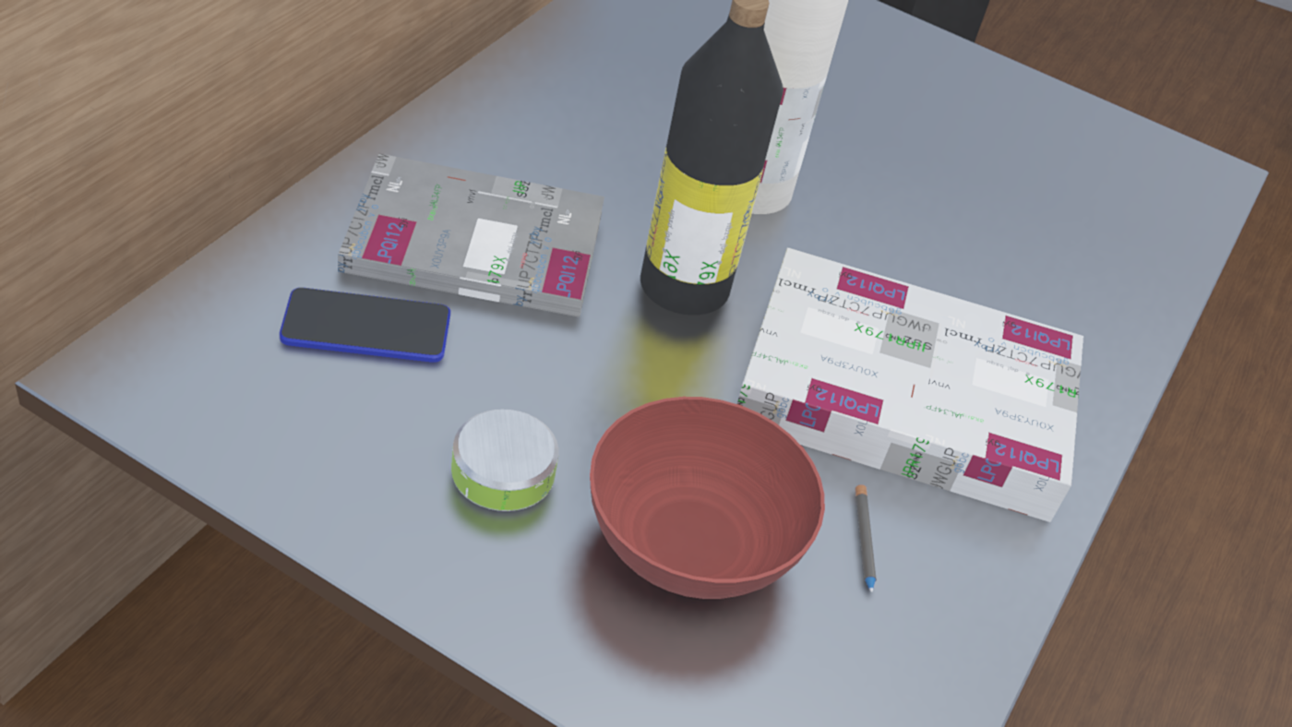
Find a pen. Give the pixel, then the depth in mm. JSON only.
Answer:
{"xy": [866, 536], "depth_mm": 1178}

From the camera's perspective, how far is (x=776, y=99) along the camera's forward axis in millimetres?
1198

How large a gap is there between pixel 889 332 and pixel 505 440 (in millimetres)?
370

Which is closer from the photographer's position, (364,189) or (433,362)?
(433,362)

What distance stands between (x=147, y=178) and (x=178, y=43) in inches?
5.57

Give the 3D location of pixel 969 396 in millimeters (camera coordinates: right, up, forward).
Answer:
(282, -29, 1252)

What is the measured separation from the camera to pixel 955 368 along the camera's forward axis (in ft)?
4.180

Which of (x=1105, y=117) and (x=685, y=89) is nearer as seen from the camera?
(x=685, y=89)

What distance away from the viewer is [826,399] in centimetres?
122.2

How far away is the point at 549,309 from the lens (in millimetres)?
1318

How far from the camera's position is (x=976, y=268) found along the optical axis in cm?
145.8

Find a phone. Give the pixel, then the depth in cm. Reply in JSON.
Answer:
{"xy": [365, 325], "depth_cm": 126.1}

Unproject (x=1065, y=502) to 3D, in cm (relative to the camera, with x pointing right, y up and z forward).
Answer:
(36.5, -12.1, 125.1)

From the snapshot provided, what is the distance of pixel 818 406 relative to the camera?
1.215 metres

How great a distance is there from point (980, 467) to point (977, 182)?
0.459 m

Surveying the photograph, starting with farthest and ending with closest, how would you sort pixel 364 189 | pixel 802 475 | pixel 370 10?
pixel 370 10 → pixel 364 189 → pixel 802 475

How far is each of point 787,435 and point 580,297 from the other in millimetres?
258

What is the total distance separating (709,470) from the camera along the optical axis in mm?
1192

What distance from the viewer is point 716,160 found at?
121.7cm
